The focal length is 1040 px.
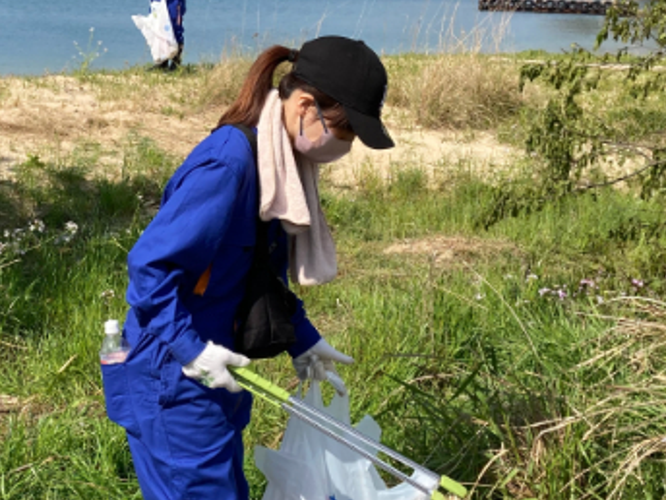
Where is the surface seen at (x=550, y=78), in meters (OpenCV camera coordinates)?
(0.90, -0.72, 4.58)

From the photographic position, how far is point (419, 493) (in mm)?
2748

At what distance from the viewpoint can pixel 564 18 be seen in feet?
143

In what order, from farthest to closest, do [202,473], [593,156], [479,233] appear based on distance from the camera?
1. [479,233]
2. [593,156]
3. [202,473]

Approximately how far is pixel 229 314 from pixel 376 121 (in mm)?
573

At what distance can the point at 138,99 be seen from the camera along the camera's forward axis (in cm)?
958

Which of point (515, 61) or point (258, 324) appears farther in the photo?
point (515, 61)

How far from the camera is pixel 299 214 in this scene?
7.74ft

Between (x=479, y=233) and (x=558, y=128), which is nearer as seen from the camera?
(x=558, y=128)

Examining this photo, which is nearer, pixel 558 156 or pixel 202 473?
pixel 202 473

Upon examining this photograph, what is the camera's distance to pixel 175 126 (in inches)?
341

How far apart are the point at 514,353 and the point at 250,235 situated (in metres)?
1.75

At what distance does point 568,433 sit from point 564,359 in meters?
0.54

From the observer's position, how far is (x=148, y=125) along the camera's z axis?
860 cm

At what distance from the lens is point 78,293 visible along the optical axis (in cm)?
455

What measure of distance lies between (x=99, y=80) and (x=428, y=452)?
789 cm

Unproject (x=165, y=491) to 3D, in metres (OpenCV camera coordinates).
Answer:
(-0.38, 0.55, 2.35)

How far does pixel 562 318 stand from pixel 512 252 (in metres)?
1.56

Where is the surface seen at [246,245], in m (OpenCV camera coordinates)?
(-0.20, -0.01, 2.40)

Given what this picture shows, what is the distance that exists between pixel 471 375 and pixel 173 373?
1463 millimetres

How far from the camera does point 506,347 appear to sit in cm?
390

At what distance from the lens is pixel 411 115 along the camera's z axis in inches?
388

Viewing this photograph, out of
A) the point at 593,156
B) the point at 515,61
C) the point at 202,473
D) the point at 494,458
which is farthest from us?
the point at 515,61
